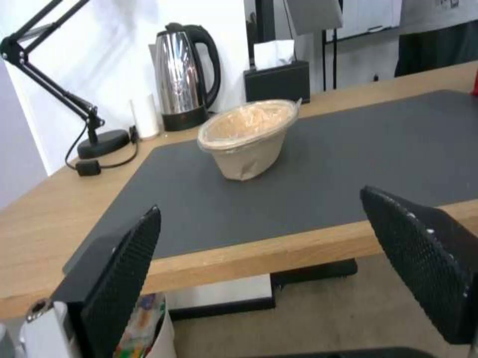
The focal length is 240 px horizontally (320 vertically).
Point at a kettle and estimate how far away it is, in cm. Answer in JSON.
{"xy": [184, 100], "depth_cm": 72.2}
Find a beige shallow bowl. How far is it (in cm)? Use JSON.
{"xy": [241, 126], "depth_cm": 45.1}
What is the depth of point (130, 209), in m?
0.363
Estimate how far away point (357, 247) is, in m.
0.230
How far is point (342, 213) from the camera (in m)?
0.265
